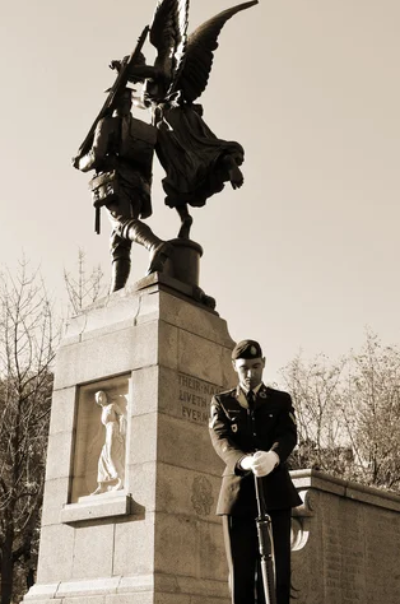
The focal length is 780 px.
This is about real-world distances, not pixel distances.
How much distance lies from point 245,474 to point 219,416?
517 mm

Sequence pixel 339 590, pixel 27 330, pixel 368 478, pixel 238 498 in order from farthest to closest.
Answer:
1. pixel 368 478
2. pixel 27 330
3. pixel 339 590
4. pixel 238 498

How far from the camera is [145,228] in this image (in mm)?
10279

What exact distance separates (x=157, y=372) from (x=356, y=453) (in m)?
19.7

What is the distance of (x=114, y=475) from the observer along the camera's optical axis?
348 inches

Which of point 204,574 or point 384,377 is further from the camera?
point 384,377

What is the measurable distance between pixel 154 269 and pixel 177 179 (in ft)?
5.76

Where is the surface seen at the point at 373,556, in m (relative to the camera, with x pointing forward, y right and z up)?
(8.97, 2.01, -2.94)

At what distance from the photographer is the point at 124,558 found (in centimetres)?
824

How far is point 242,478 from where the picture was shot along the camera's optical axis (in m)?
5.56

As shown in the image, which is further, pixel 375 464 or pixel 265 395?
pixel 375 464

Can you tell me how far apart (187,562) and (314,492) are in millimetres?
1562

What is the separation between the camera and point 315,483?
26.9 feet

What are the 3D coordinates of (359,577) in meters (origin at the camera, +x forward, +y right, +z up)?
(8.56, 1.76, -3.04)

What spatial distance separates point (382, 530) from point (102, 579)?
11.1ft

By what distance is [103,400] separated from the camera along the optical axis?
30.6ft

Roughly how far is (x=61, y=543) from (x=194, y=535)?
1.58 m

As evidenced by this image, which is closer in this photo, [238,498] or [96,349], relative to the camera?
[238,498]

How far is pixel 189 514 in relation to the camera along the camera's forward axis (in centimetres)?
861

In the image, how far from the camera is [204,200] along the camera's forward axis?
11.2 m

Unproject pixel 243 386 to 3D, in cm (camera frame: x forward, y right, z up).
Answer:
(593, 33, -64)

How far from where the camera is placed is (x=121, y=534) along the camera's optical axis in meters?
8.35

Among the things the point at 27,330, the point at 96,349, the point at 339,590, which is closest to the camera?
the point at 339,590
